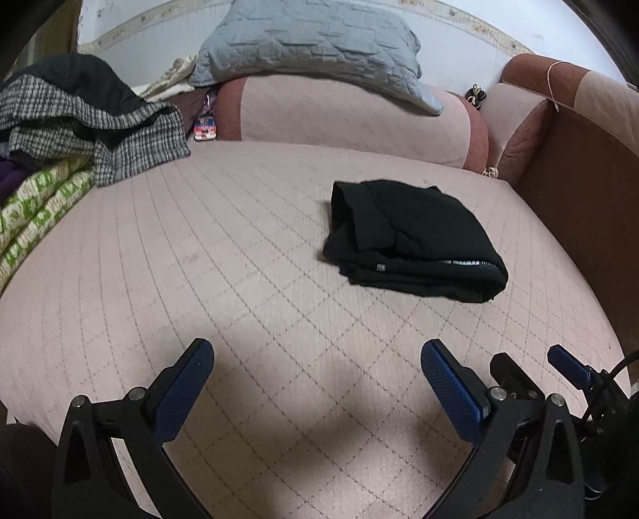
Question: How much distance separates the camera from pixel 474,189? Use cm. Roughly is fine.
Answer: Approx. 46 cm

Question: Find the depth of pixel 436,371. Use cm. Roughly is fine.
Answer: Approx. 9 cm

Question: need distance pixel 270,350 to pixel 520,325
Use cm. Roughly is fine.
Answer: Approx. 27 cm

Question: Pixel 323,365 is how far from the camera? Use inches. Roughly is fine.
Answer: Approx. 7 in

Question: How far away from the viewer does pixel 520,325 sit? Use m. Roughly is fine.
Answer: Approx. 0.21 m

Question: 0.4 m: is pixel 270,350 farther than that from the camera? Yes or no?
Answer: No

